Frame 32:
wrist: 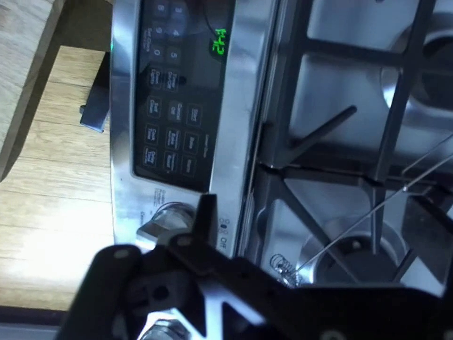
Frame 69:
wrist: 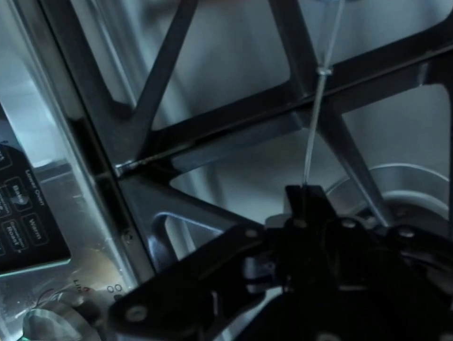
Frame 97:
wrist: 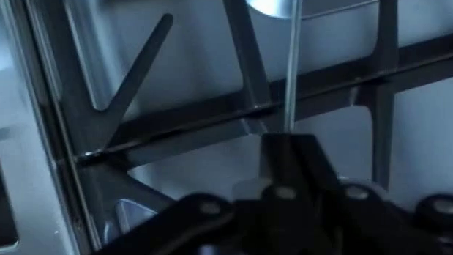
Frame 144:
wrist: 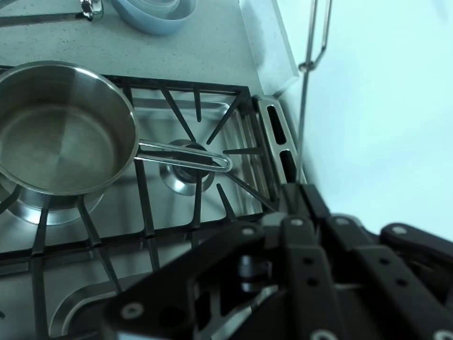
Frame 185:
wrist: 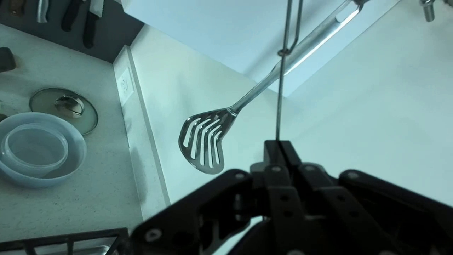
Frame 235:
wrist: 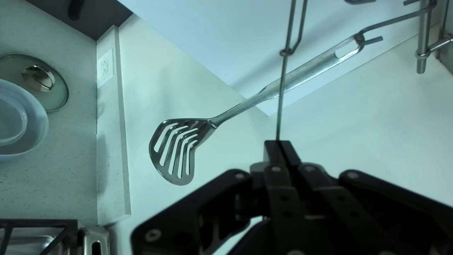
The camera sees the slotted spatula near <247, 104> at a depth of 31.6 centimetres.
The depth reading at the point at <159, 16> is 25.6 centimetres.
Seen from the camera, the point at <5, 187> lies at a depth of 52.4 centimetres.
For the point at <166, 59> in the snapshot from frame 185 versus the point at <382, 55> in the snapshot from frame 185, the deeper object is the point at <166, 59> in the snapshot from frame 185.
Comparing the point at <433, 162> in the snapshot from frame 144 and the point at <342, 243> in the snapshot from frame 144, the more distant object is the point at <433, 162> in the snapshot from frame 144.
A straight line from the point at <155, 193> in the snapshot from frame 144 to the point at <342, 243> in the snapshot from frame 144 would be 52.5 centimetres long.
